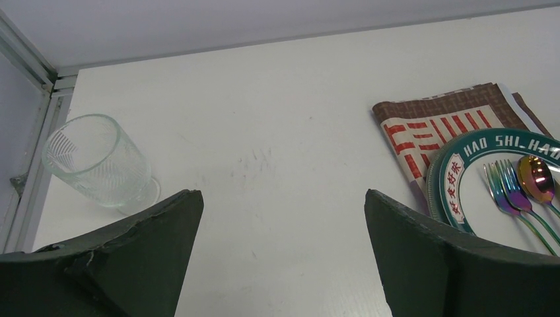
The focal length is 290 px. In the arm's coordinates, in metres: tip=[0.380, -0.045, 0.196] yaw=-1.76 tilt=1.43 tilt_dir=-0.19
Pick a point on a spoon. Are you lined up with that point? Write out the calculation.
Spoon: pixel (535, 178)
Going straight down, the gripper lands at: (282, 267)
Error right in the picture ≈ 0.277 m
Error up in the picture ≈ 0.083 m
Picture right, in the arm's axes = (cos(yaw), sin(yaw)) = (cos(-1.76), sin(-1.76)) = (-0.188, -0.982)
Picture up, in the arm's axes = (-sin(yaw), cos(yaw)) = (0.982, -0.188)
Move = error right × picture right + error up × picture up = 0.277 × (-0.188, -0.982) + 0.083 × (0.982, -0.188) = (0.029, -0.288) m
New position = tip + move = (0.380, -0.045) + (0.029, -0.288) = (0.409, -0.333) m
Distance to move = √(0.029² + (-0.288)²) = 0.289 m
Lined up (within 0.02 m)? 0.289 ≥ 0.02, so no
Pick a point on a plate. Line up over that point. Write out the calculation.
Plate: pixel (485, 145)
Going straight down, the gripper lands at: (282, 267)
Error right in the picture ≈ 0.243 m
Error up in the picture ≈ 0.132 m
Picture right, in the arm's axes = (cos(yaw), sin(yaw)) = (cos(-1.76), sin(-1.76)) = (-0.188, -0.982)
Picture up, in the arm's axes = (-sin(yaw), cos(yaw)) = (0.982, -0.188)
Move = error right × picture right + error up × picture up = 0.243 × (-0.188, -0.982) + 0.132 × (0.982, -0.188) = (0.084, -0.263) m
New position = tip + move = (0.380, -0.045) + (0.084, -0.263) = (0.464, -0.308) m
Distance to move = √(0.084² + (-0.263)²) = 0.276 m
Already lined up (within 0.02 m)? 0.276 ≥ 0.02, so no
